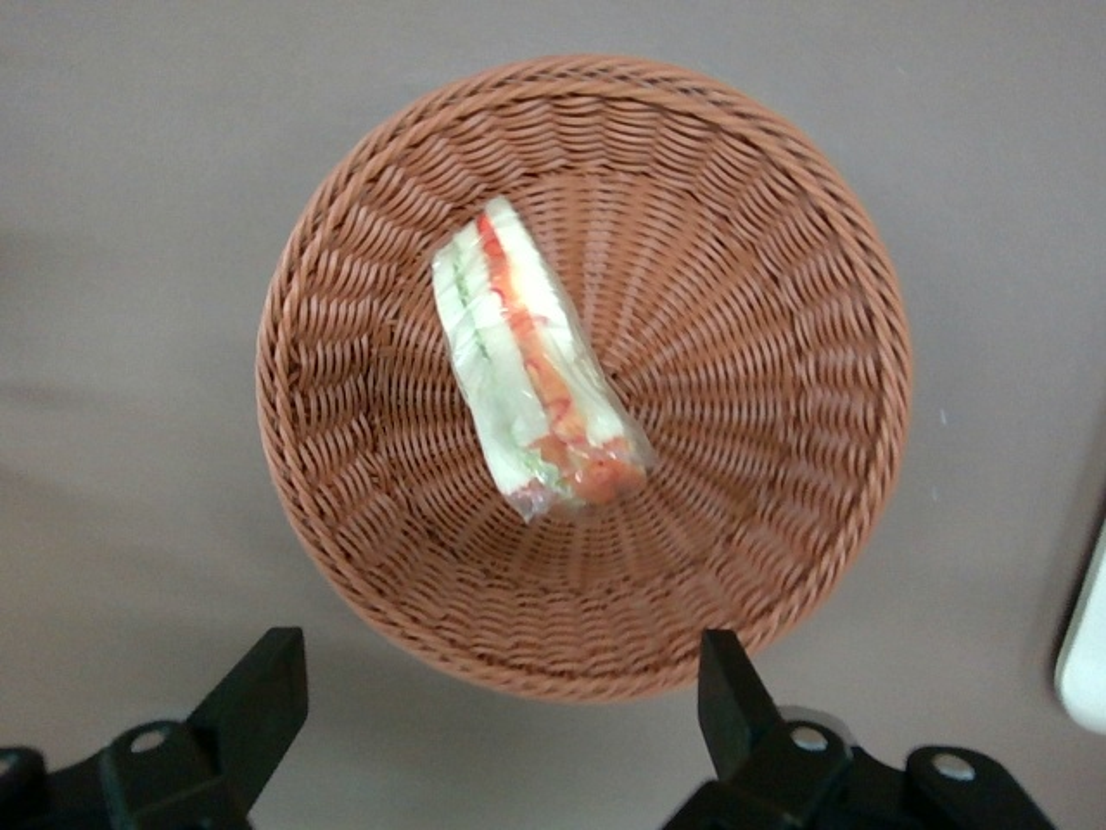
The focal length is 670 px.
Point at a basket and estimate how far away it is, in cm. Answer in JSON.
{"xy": [761, 258], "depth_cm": 32.5}
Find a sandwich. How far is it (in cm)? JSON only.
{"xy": [527, 370], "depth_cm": 24.5}
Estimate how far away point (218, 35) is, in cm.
31.8
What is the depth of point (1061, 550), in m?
0.37
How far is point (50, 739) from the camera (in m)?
0.41
